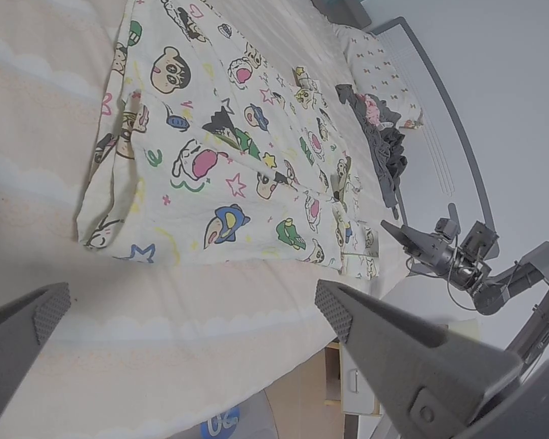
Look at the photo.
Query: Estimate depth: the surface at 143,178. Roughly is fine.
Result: 14 cm
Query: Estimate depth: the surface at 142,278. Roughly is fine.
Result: 15 cm
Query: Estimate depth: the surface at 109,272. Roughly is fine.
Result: 14 cm
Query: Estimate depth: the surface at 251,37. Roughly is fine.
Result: 38 cm
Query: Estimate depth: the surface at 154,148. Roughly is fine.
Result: 16 cm
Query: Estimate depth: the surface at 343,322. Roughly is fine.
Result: 10 cm
